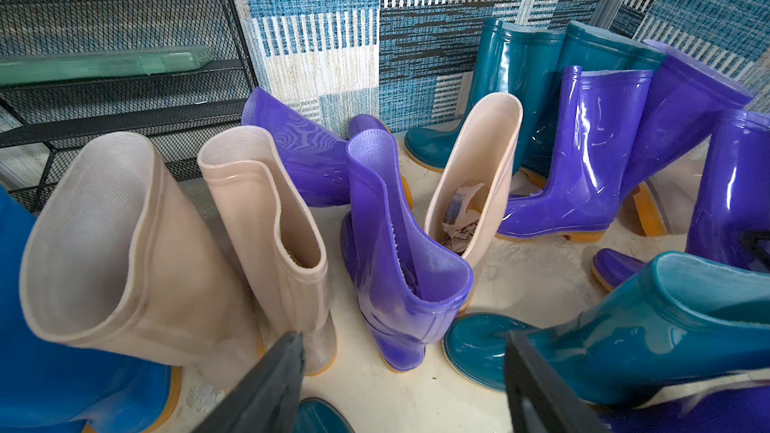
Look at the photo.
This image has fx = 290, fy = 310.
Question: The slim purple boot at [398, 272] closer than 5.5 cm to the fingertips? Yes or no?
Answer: no

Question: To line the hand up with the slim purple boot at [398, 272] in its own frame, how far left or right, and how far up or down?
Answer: left: 0.5 cm, down: 4.3 cm

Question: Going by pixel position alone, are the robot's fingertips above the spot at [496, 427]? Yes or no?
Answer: yes

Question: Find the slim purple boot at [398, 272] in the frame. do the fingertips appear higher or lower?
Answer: lower

